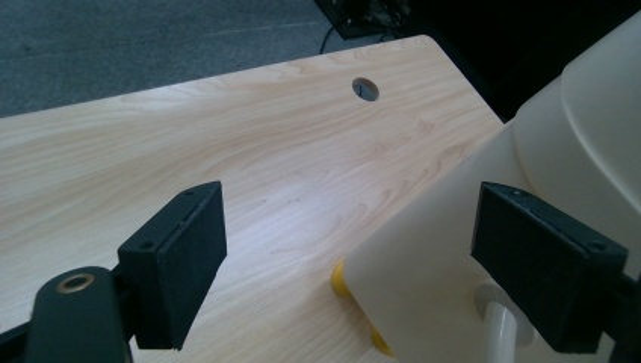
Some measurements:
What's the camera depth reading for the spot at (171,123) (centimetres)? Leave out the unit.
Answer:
39
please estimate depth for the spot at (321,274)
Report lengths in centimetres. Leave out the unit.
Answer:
37
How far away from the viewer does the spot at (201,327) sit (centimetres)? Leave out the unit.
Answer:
30
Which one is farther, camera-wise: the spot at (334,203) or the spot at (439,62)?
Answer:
spot at (439,62)
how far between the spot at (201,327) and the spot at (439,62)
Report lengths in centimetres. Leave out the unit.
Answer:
61
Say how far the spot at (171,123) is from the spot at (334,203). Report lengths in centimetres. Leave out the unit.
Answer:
22
